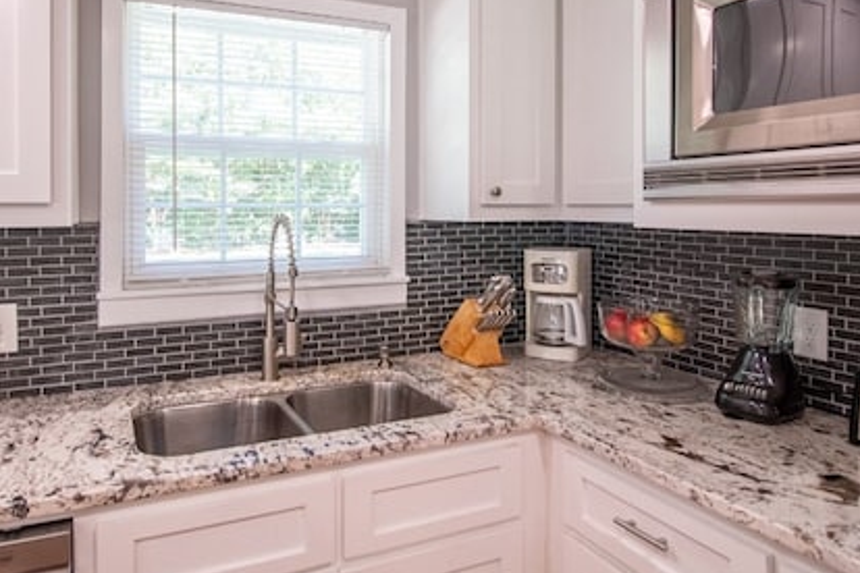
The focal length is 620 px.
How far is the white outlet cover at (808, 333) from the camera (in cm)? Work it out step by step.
Edge pixels: (810, 307), (810, 359)
Real size ≈ 12.7 cm
Apparent size = 359 - 307 = 52 px
Depth = focal length * real size / apparent size = 620 * 12.7 / 52 = 151.4 cm
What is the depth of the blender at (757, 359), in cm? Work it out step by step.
Edge pixels: (760, 270), (760, 423)
Real size ≈ 35.0 cm
Apparent size = 423 - 270 = 153 px
Depth = focal length * real size / apparent size = 620 * 35.0 / 153 = 141.8 cm
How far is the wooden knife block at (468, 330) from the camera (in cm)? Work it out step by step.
Edge pixels: (472, 297), (472, 367)
Real size ≈ 22.5 cm
Apparent size = 367 - 297 = 70 px
Depth = focal length * real size / apparent size = 620 * 22.5 / 70 = 199.3 cm
